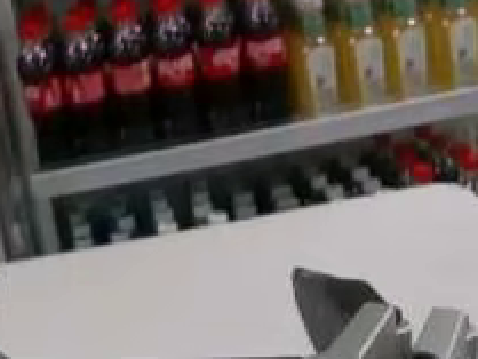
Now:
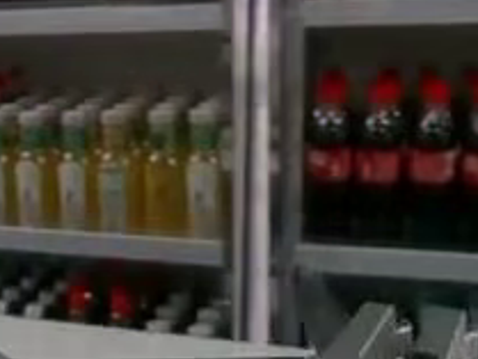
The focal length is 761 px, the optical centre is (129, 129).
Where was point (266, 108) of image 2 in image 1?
out of view
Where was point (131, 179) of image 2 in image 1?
out of view
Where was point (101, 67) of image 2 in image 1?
out of view
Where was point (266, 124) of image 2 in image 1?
out of view
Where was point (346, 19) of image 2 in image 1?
out of view
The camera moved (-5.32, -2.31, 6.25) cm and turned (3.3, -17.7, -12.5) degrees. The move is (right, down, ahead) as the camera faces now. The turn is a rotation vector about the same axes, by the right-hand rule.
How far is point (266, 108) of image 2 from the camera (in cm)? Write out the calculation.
Match in image 1: out of view, so can't triangulate
Depth ≈ 102.4 cm
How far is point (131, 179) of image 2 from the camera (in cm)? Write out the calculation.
Match in image 1: out of view, so can't triangulate
Depth ≈ 121.6 cm
